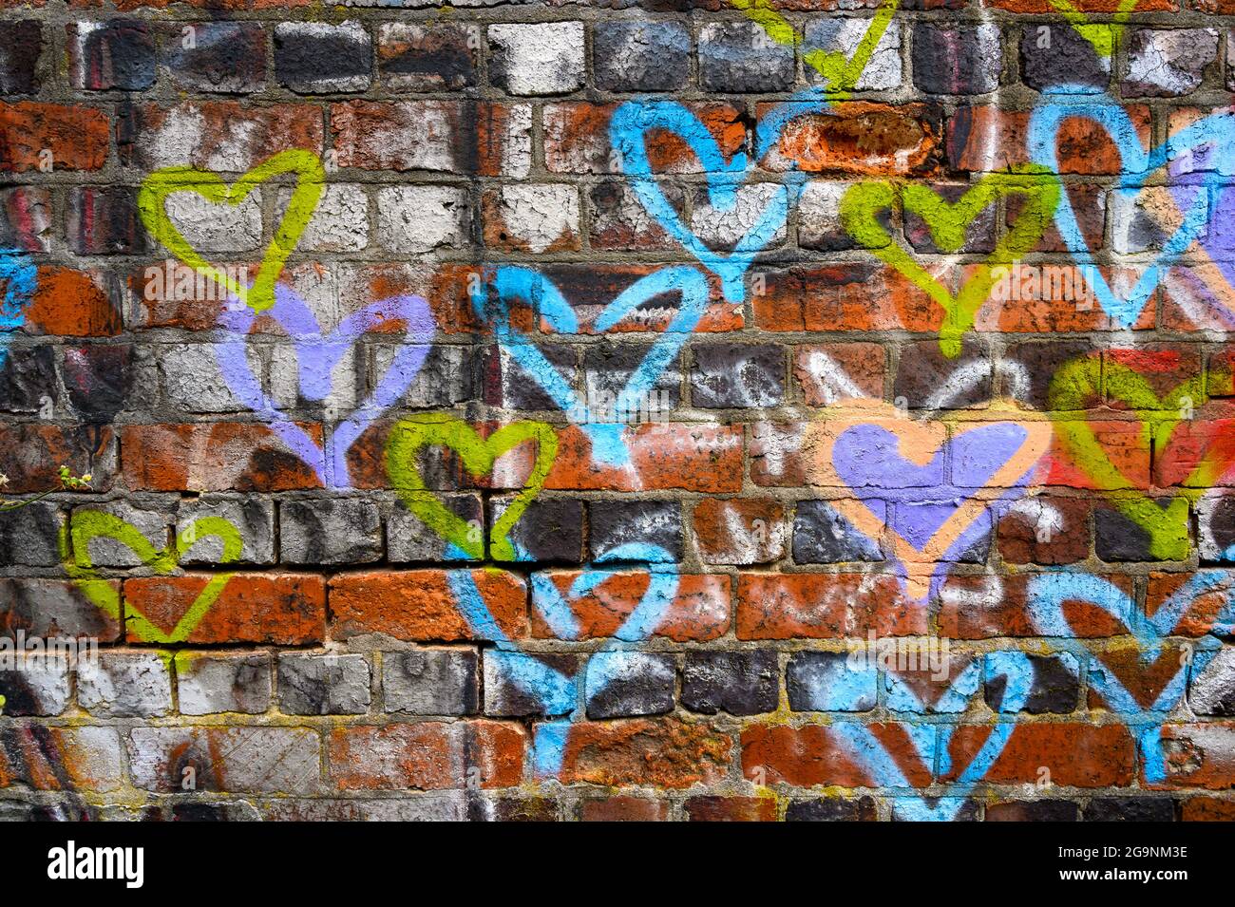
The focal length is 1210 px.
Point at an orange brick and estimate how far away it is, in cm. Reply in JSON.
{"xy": [625, 597], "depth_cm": 133.9}
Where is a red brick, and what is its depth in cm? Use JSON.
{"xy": [236, 607], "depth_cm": 133.9}
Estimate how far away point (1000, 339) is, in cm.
132.6
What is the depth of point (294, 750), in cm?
134.9
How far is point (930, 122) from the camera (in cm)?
131.2
